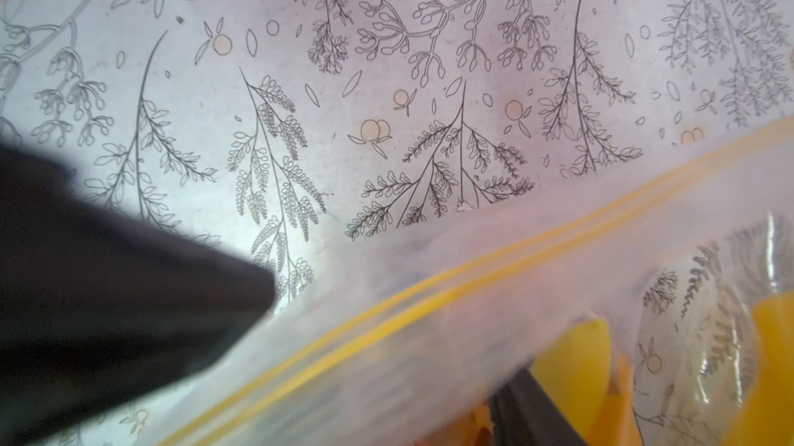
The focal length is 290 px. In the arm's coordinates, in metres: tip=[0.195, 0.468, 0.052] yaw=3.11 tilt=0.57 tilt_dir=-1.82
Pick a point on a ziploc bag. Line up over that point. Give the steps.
Ziploc bag: pixel (342, 363)
Going straight down, the gripper lands at: (401, 322)
Gap right in the image ≈ -0.026 m
Gap up in the image ≈ -0.014 m
Image right, in the arm's axes = (cos(yaw), sin(yaw)) = (cos(3.11), sin(3.11)) = (-1.000, 0.032)
Image up, in the arm's axes = (-sin(yaw), cos(yaw)) = (-0.032, -1.000)
Move = gap right × image right + gap up × image up = -0.026 × (-1.000, 0.032) + (-0.014) × (-0.032, -1.000) = (0.026, 0.013) m
New position = tip + move = (0.195, 0.468) + (0.026, 0.013) = (0.221, 0.481) m
Distance to move = √(0.026² + 0.013²) = 0.029 m
Already lined up (within 0.02 m)? 0.029 ≥ 0.02, so no
